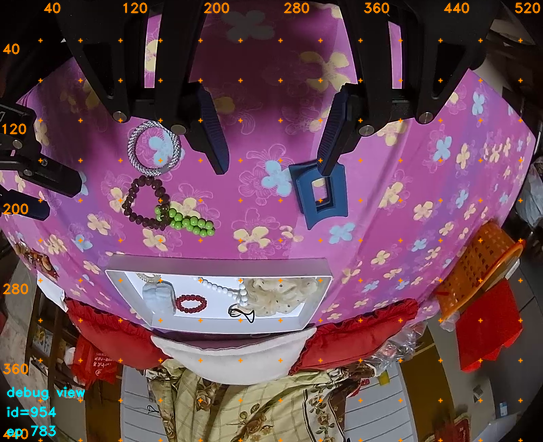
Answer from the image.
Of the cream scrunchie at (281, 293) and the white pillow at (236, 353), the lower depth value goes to the cream scrunchie.
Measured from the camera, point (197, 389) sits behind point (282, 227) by 48.9 centimeters.
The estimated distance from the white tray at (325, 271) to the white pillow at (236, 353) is 33.2 centimeters.
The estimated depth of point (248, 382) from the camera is 47.8 centimeters.
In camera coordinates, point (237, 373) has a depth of 43.2 centimeters.
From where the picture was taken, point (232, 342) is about 45.9 centimeters away.
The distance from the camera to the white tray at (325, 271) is 27.6 centimeters.
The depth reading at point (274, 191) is 21.8 centimeters.
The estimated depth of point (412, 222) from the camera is 27.4 centimeters.
